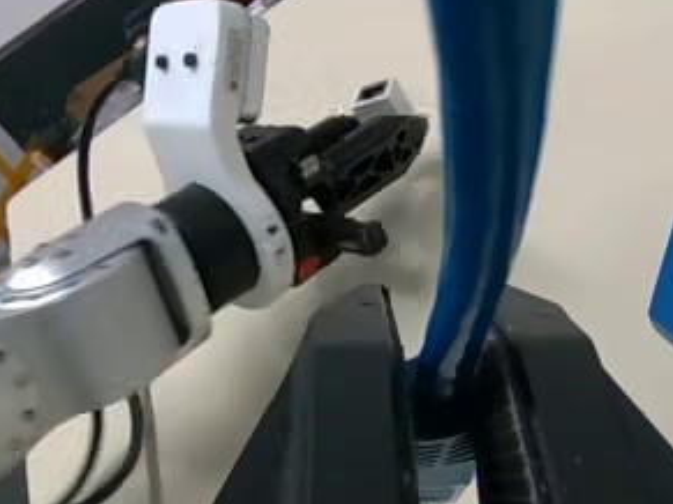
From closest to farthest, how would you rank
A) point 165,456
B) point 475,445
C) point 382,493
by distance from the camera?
point 382,493 → point 475,445 → point 165,456

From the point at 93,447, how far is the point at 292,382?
33.8 centimetres

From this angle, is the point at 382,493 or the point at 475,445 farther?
the point at 475,445

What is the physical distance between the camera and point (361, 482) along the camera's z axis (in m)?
0.065

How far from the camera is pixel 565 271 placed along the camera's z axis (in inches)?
13.01

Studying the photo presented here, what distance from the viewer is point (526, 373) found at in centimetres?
7.5

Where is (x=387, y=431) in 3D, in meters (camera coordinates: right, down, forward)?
(0.004, 0.014, 0.070)

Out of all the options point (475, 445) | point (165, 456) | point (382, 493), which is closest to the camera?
point (382, 493)

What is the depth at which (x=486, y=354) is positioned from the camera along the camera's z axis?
0.081m

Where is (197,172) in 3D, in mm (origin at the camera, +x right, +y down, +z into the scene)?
(-50, -29, 329)

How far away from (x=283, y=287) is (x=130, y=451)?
103 mm

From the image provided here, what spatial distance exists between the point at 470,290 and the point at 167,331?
0.836 ft

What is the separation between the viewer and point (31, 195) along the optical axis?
0.681 metres

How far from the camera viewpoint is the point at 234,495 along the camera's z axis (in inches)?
2.69

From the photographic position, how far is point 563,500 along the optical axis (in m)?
0.064

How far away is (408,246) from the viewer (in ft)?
1.276

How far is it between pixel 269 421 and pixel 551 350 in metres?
0.024

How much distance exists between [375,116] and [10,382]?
180mm

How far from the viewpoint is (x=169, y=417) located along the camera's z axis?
15.18 inches

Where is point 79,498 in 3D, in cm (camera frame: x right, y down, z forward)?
(-10.5, 10.1, 37.4)

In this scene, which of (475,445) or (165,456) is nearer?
(475,445)

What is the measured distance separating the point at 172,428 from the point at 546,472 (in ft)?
1.083
